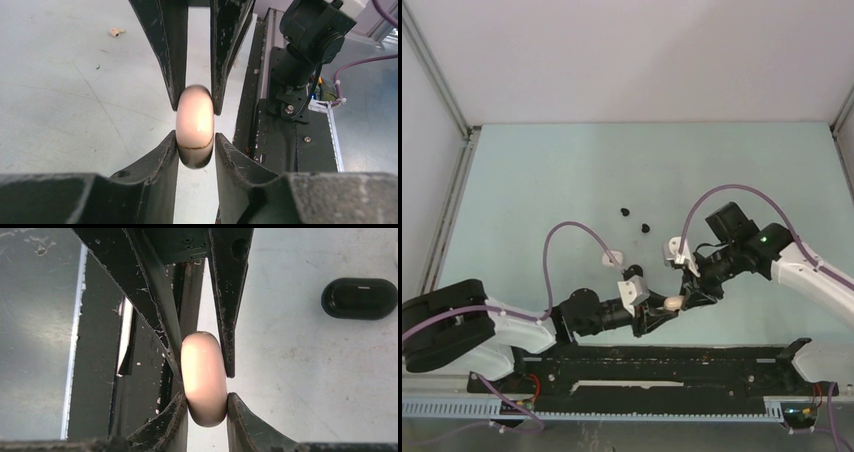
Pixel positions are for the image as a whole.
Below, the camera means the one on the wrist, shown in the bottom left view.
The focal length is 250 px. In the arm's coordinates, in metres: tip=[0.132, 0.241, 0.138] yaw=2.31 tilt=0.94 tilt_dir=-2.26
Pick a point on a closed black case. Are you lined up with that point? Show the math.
Closed black case: at (360, 298)
Where the gripper would land if lowered straight down: (207, 397)
Error right in the picture: about 0.124 m
Error up in the picture: about 0.084 m
Picture right, in the arm's axes = (cos(yaw), sin(yaw)) = (cos(2.31), sin(2.31)) = (-0.674, 0.739)
Picture up, in the arm's axes = (-sin(yaw), cos(yaw)) = (-0.739, -0.674)
Move = error right * picture right + error up * picture up = 0.124 * (-0.674, 0.739) + 0.084 * (-0.739, -0.674) = (-0.146, 0.035) m
New position = tip + move = (0.132, 0.241) + (-0.146, 0.035) = (-0.014, 0.276) m
Distance to move = sqrt((-0.146)^2 + 0.035^2) = 0.150 m
Lined up (within 0.02 m)? 0.150 >= 0.02, so no
